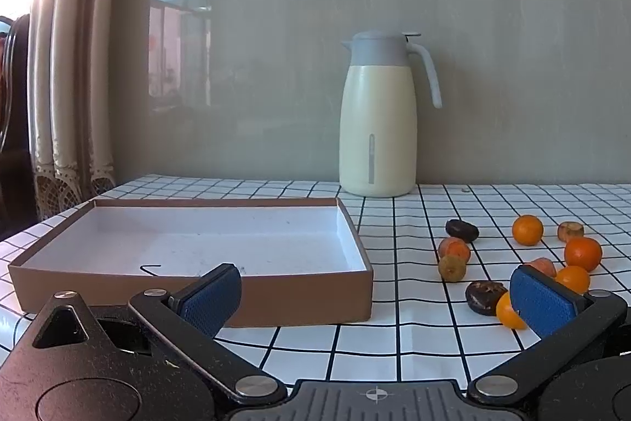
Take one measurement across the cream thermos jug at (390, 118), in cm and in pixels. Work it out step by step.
Actual size ≈ 26.6 cm
Opposite edges: (387, 196), (394, 33)
Size in pixels = √((394 - 387)² + (196 - 33)²) = 163 px
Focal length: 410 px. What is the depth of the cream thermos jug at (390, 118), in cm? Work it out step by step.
Distance from the camera = focal length · actual size / size in pixels = 410 · 26.6 / 163 = 66.9 cm
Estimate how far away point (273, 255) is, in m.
0.427
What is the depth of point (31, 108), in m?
0.627
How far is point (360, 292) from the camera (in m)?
0.310
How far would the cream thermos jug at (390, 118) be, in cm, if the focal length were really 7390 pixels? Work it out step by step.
Distance from the camera = focal length · actual size / size in pixels = 7390 · 26.6 / 163 = 1206.0 cm
